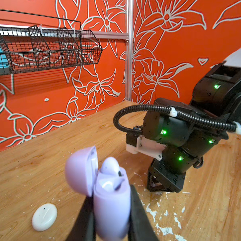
Depth of the surface at (x=190, y=25) from the viewer? Answer in a sentence.
Answer: The surface at (x=190, y=25) sits about 26.1 in away.
Let me know the depth of the surface at (x=2, y=17). Tell me briefly.
Answer: Approximately 16.2 in.
Is the surface at (x=119, y=224) further away from the camera than the surface at (x=178, y=163)?
Answer: No
What distance separates the surface at (x=110, y=117) from the camera? Tell me briefly.
Answer: 29.2 in.
